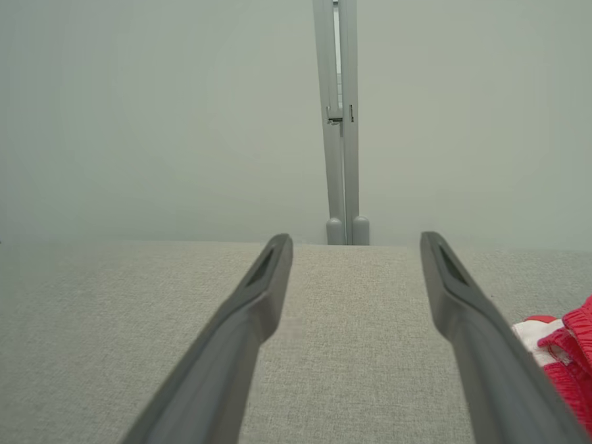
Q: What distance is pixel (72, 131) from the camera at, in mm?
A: 785mm or so.
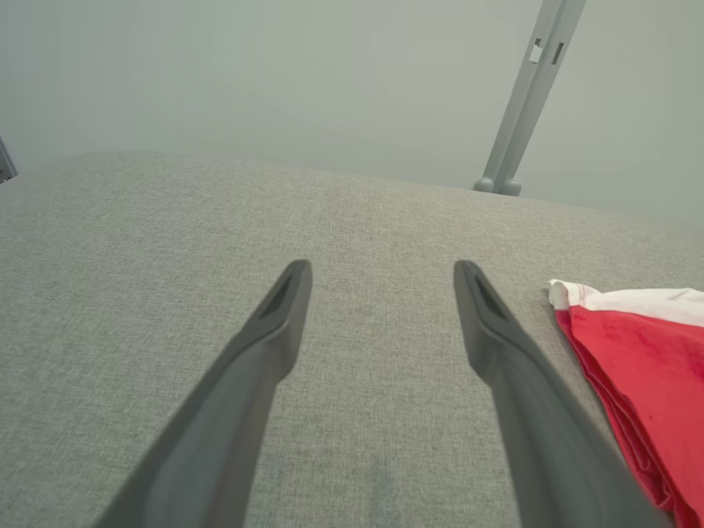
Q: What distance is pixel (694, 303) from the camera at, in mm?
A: 228mm or so.
